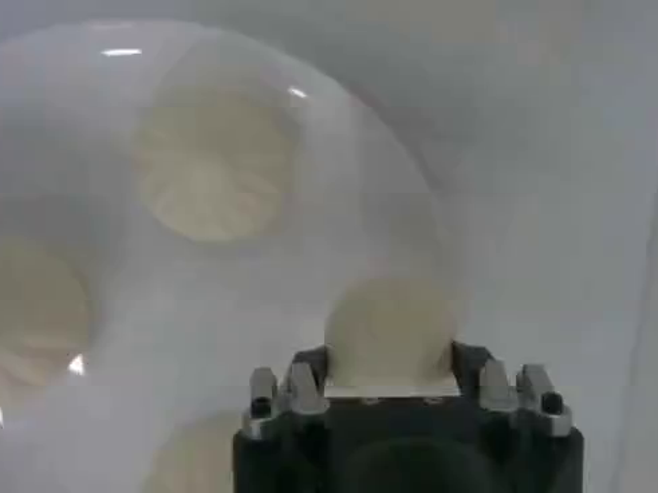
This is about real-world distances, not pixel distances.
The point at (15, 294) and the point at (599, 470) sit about 43 centimetres from each other.
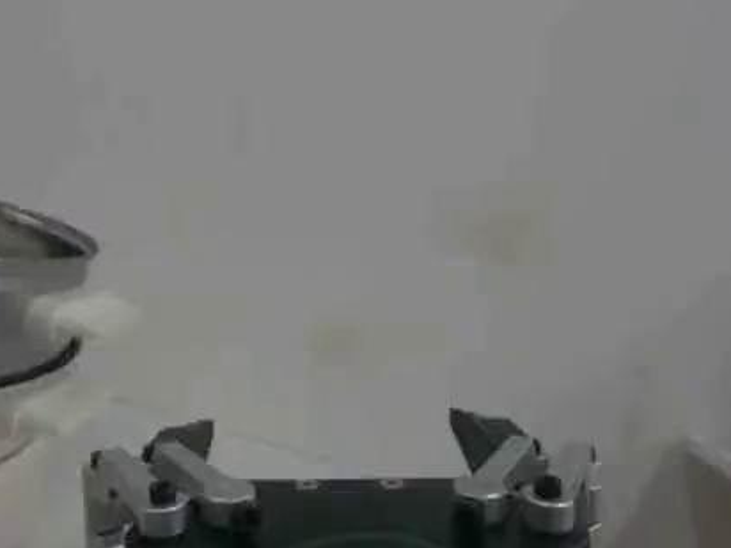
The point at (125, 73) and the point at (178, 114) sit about 8 centimetres from each other.
